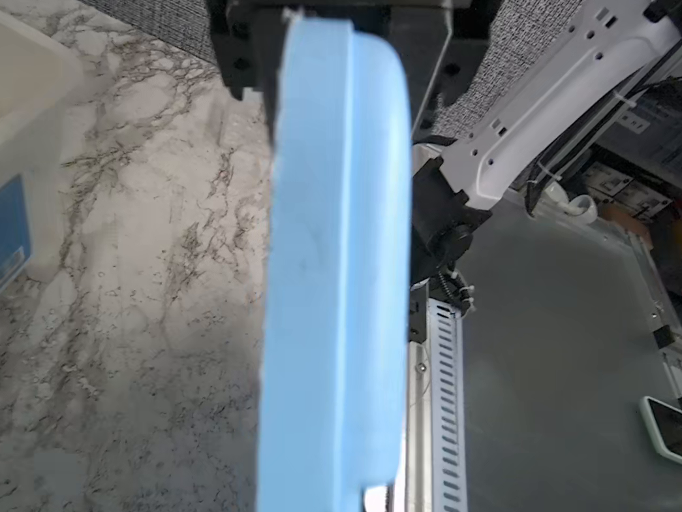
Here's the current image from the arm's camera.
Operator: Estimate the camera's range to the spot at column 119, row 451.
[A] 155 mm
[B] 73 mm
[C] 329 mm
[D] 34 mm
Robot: [C]
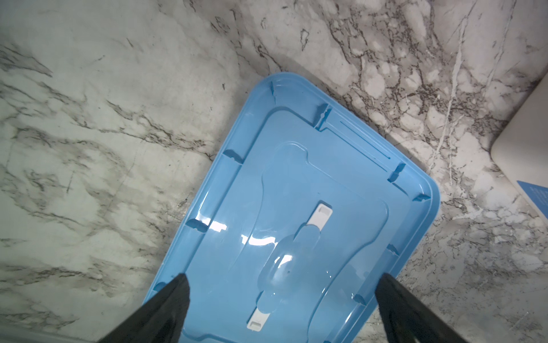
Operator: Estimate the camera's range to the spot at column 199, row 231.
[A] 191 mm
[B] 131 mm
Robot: [A]
